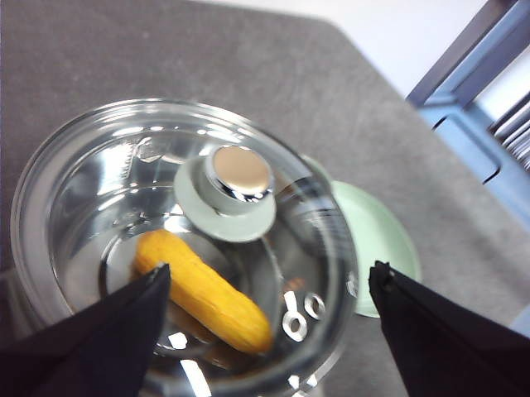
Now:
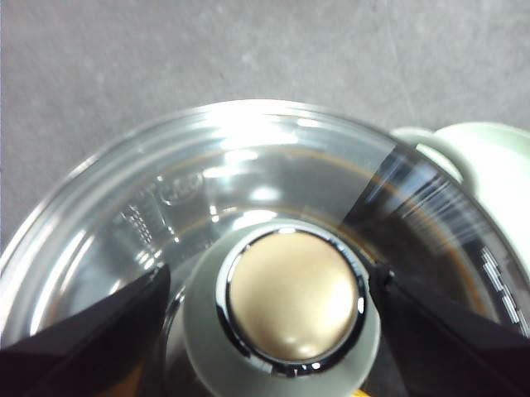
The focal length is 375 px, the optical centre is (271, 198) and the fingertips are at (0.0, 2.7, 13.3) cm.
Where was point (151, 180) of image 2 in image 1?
[144, 135]
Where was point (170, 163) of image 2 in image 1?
[162, 129]
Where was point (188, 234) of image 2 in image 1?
[139, 193]
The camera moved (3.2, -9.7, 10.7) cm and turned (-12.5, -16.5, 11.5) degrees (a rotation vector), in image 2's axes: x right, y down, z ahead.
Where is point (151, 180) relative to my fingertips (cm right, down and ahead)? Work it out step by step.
In image 1: (144, 135)
Lens distortion: small
Corrected for the turn = (144, 135) rotated by (12.5, 16.5, -11.5) degrees = (235, 69)
Disparity in y = 69 − 180 = -111 px
Pixels from centre = 69 − 198 = -129 px
Depth = (focal length × move down − pixels from centre × move ahead) ÷ disparity = (375 × (-9.7) − (-129) × 10.7) ÷ (-111) = (-3637.5 − (-1380.3)) ÷ (-111) = -2257.2 ÷ (-111) = 20.3 cm
Right of the camera = (x − centre x) × depth ÷ focal length = (151 − 271) × 20.3 ÷ 375 = -6.5 cm
Down from the camera = (y − centre y) × depth ÷ focal length = (180 − 198) × 20.3 ÷ 375 = -1.0 cm
Offset = (right, down, depth) − fingertips = (-6.5, -1.0, 20.3) − (0.0, 2.7, 13.3) = (-6.5, -3.7, 7.0) cm
Between the fingers? no
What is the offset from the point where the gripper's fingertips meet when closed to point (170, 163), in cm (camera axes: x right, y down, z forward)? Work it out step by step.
In image 1: (162, 129)
Lens distortion: small
Corrected for the turn = (162, 129) rotated by (12.5, 16.5, -11.5) degrees = (250, 58)
Disparity in y = 58 − 163 = -105 px
Pixels from centre = 58 − 198 = -140 px
Depth = (focal length × move down − pixels from centre × move ahead) ÷ disparity = (375 × (-9.7) − (-140) × 10.7) ÷ (-105) = (-3637.5 − (-1498)) ÷ (-105) = -2139.5 ÷ (-105) = 20.4 cm
Right of the camera = (x − centre x) × depth ÷ focal length = (170 − 271) × 20.4 ÷ 375 = -5.5 cm
Down from the camera = (y − centre y) × depth ÷ focal length = (163 − 198) × 20.4 ÷ 375 = -1.9 cm
Offset = (right, down, depth) − fingertips = (-5.5, -1.9, 20.4) − (0.0, 2.7, 13.3) = (-5.5, -4.6, 7.1) cm
Between the fingers? no
